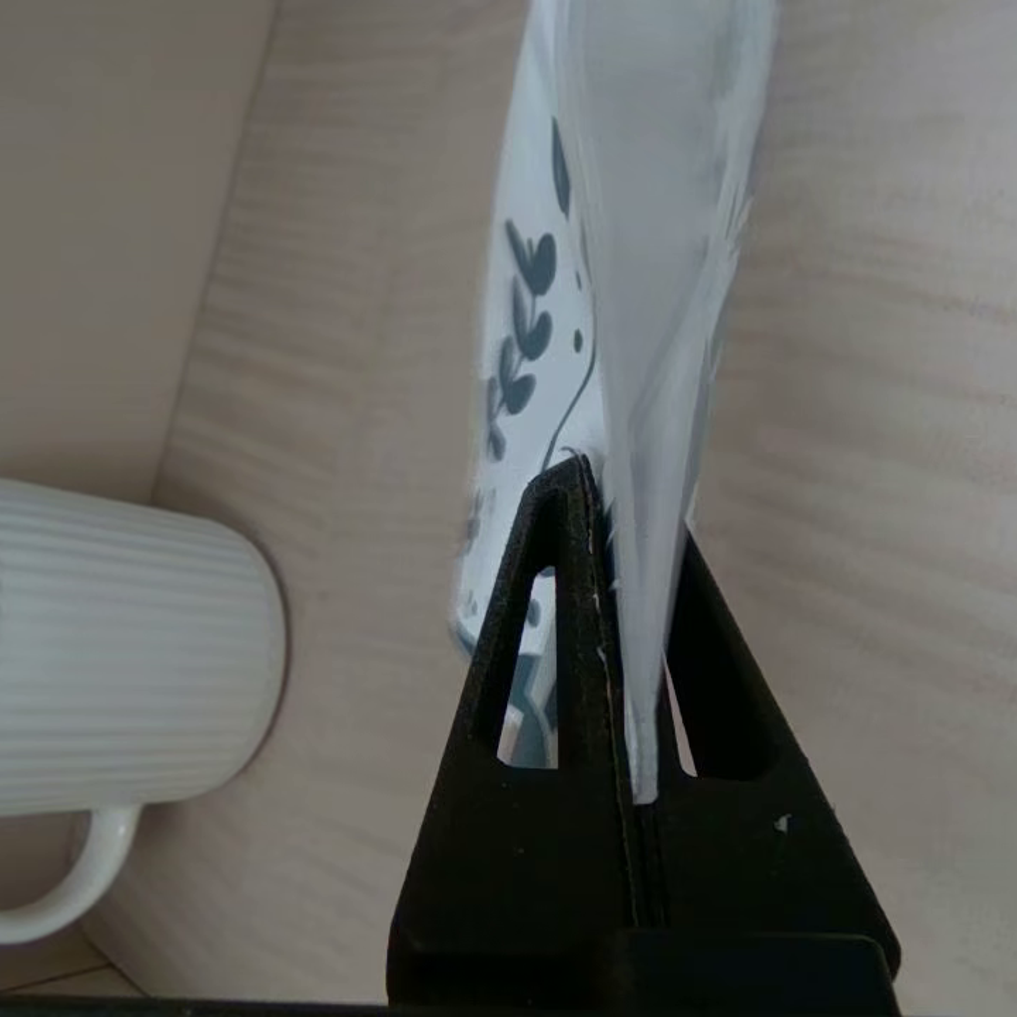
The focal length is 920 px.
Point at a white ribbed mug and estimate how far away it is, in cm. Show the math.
Position in the image: (57, 647)
Edges: (1, 943), (88, 498)
Apparent span = √((88 − 1)² + (943 − 498)²) = 453 px
Real span ≈ 12.6 cm
Depth = focal length × real span / apparent span = 920 × 12.6 / 453 = 25.6 cm
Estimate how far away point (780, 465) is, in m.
0.204
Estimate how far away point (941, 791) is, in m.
0.173
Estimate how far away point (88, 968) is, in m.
0.326
